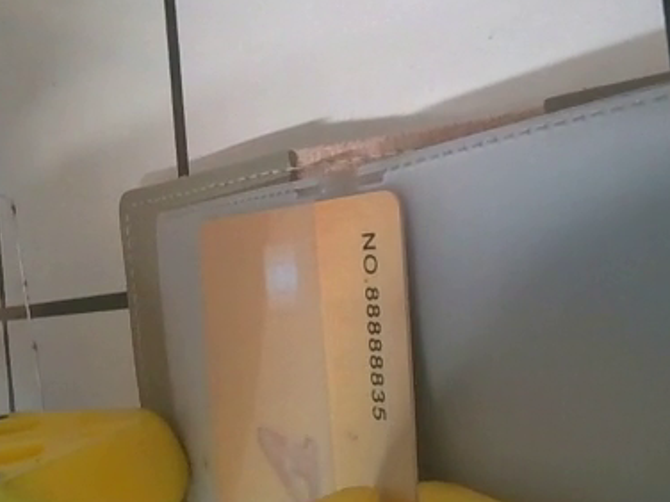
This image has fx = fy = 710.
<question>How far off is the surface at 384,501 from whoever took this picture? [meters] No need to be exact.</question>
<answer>0.09 meters</answer>
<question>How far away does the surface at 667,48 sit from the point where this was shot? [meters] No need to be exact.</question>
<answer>0.08 meters</answer>
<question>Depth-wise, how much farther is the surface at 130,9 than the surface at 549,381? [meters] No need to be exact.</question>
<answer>0.08 meters</answer>
